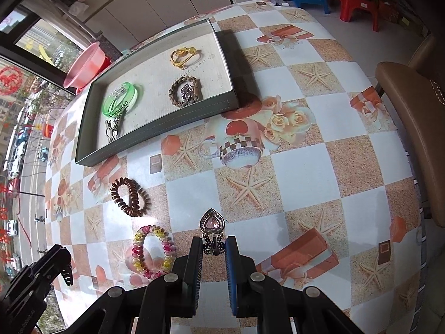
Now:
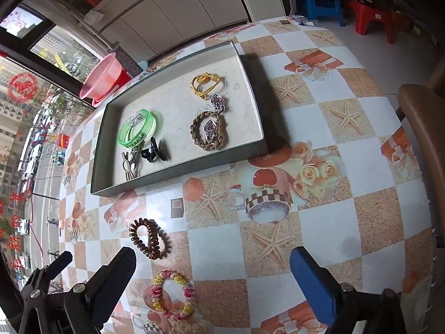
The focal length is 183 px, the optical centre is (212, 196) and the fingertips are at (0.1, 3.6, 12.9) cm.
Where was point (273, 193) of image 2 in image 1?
[245, 141]
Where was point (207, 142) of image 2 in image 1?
[183, 102]
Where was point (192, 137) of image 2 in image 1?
[170, 99]
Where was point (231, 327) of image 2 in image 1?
[213, 282]
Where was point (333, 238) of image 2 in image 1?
[309, 180]
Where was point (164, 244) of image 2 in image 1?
[144, 202]
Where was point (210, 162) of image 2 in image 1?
[185, 117]
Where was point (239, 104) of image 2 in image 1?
[213, 70]
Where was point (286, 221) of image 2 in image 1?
[260, 165]
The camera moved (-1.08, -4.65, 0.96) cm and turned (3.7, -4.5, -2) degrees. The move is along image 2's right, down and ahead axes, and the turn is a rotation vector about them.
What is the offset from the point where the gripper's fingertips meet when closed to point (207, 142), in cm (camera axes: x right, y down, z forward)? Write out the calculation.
In image 1: (183, 102)
Lens distortion: too large to triangulate
Depth by eye ≈ 22.8 cm
Right of the camera ≈ -0.6 cm
Down from the camera ≈ -7.0 cm
Offset = (right, down, depth) − fingertips = (-0.6, -7.0, 22.8) − (0.1, 3.6, 12.9) = (-0.7, -10.6, 9.9) cm
Would the fingertips close on that exact spot? no
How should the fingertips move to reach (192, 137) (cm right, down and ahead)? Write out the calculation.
In image 1: (170, 99)
Lens distortion: too large to triangulate
Depth by eye ≈ 24.4 cm
Right of the camera ≈ -2.8 cm
Down from the camera ≈ -8.3 cm
Offset = (right, down, depth) − fingertips = (-2.8, -8.3, 24.4) − (0.1, 3.6, 12.9) = (-2.9, -11.9, 11.5) cm
Would the fingertips close on that exact spot? no
